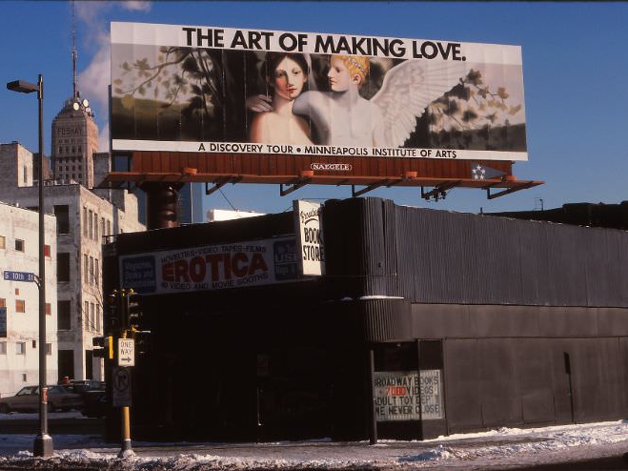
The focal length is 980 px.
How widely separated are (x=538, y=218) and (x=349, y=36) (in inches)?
1149

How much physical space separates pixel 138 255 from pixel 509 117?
17769 millimetres

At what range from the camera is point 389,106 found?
39568mm

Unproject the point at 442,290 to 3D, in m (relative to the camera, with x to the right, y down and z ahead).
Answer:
(3.83, 1.63, 29.26)

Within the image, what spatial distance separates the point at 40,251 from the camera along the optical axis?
2777 cm

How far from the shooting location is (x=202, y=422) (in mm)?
30026

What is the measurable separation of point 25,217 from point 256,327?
47.7 m

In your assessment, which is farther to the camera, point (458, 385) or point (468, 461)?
point (458, 385)

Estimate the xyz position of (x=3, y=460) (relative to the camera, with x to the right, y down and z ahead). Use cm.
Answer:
(-817, 592, 2568)

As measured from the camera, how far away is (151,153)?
35.9 meters

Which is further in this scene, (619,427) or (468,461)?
(619,427)

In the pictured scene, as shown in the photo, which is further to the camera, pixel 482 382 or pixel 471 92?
pixel 471 92

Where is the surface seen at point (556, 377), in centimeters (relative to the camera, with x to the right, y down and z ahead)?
(803, 470, 3262)

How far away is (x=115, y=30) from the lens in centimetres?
3642

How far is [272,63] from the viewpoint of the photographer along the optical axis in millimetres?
37828

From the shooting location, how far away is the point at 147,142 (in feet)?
118

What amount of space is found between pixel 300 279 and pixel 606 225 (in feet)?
132

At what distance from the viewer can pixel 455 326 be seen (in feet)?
96.5

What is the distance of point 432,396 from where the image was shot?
92.7ft

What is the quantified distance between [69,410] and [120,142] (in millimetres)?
21690

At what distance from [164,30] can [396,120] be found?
32.4 ft

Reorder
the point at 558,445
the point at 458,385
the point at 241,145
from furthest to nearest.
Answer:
the point at 241,145 → the point at 458,385 → the point at 558,445

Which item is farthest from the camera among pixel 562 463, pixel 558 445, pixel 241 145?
pixel 241 145
